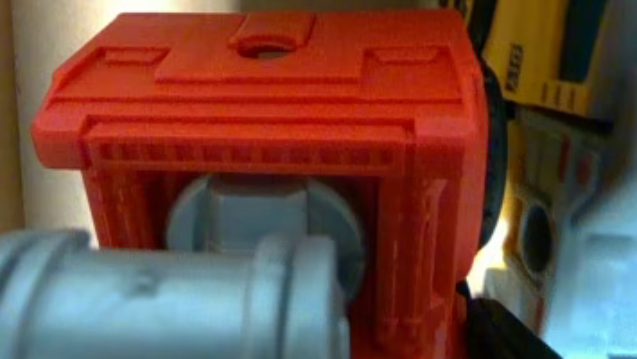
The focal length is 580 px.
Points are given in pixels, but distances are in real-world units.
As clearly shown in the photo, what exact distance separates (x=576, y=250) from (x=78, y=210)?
0.421 ft

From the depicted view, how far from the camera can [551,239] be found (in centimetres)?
10.5

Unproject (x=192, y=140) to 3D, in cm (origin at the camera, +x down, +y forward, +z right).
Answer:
(-0.4, 6.3, -1.4)

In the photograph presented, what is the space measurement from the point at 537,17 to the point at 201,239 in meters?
0.08

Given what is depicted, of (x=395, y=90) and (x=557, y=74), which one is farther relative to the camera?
(x=557, y=74)

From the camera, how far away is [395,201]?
6.5cm

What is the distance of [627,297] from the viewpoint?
0.11 meters

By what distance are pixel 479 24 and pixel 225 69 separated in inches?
2.92

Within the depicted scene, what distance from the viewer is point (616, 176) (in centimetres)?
9.0

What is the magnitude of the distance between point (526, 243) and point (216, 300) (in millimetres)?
78

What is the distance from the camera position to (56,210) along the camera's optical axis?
0.16 meters

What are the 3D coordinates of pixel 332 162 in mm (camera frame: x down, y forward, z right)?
(-2, 62, 1)

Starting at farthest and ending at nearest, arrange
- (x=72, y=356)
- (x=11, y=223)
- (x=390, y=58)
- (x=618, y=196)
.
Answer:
1. (x=11, y=223)
2. (x=618, y=196)
3. (x=390, y=58)
4. (x=72, y=356)

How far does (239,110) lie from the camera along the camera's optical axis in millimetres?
65

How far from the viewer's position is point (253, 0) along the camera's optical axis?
15.1 centimetres

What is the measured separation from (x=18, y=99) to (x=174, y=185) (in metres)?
0.11

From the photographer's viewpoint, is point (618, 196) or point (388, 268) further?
point (618, 196)

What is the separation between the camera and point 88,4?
149 millimetres

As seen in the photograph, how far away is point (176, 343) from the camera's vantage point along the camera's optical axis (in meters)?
0.05

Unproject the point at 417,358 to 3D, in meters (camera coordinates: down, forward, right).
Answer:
(0.022, 0.075, 0.012)

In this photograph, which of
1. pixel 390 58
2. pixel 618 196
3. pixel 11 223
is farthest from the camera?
pixel 11 223

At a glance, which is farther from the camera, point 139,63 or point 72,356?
point 139,63
